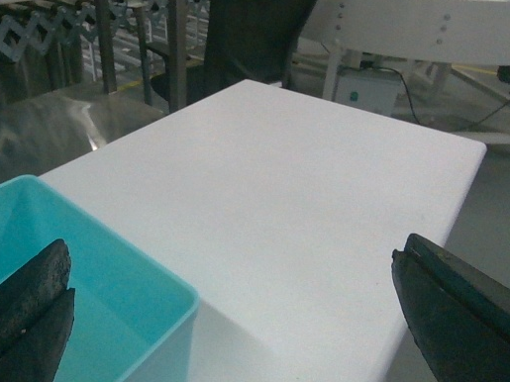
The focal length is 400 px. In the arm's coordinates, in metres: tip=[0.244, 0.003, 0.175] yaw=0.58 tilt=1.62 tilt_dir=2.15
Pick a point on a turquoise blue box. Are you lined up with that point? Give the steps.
Turquoise blue box: at (137, 275)
Going straight down, the gripper lands: below the image
Gap right in the image ~ -0.060 m
Gap up in the image ~ 0.154 m
Image right, in the arm's axes = (cos(yaw), sin(yaw)) = (cos(0.58), sin(0.58)) = (0.836, 0.548)
Image up, in the arm's axes = (-sin(yaw), cos(yaw)) = (-0.548, 0.836)
Move = gap right * image right + gap up * image up = -0.060 * (0.836, 0.548) + 0.154 * (-0.548, 0.836) = (-0.135, 0.096) m
Goal = tip + move = (0.244, 0.003) + (-0.135, 0.096) = (0.109, 0.099) m
Distance to move = sqrt((-0.135)**2 + 0.096**2) = 0.166 m
Lined up (within 0.02 m)? 0.166 >= 0.02, so no
